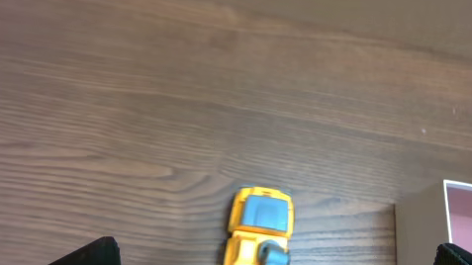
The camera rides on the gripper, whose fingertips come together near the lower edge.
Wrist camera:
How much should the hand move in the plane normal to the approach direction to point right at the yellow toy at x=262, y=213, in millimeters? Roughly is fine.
left: 13 millimeters / down: 103 millimeters
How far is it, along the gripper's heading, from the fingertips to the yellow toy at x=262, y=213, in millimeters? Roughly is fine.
147 millimeters
